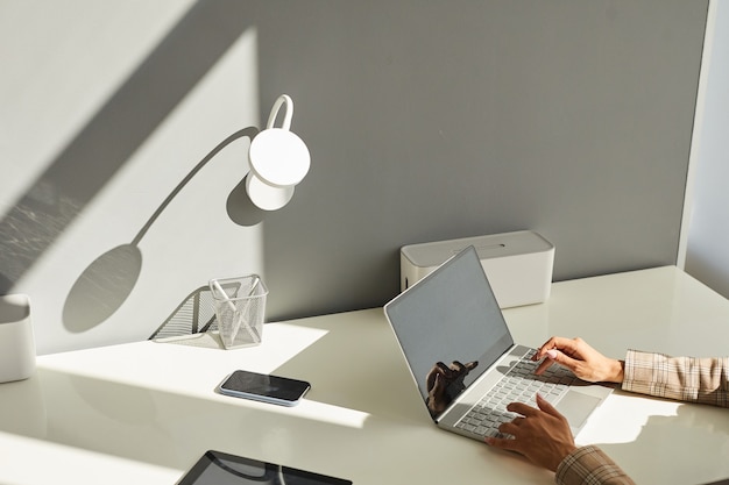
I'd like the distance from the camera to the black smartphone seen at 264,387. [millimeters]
2119 millimeters

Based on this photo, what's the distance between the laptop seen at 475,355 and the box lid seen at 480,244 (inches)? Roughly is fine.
14 inches

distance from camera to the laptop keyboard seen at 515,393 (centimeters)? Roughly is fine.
211 centimeters

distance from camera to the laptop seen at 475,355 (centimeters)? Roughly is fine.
216 centimeters

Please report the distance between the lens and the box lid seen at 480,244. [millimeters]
2458 millimeters

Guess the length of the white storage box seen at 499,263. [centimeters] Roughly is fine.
29 centimeters

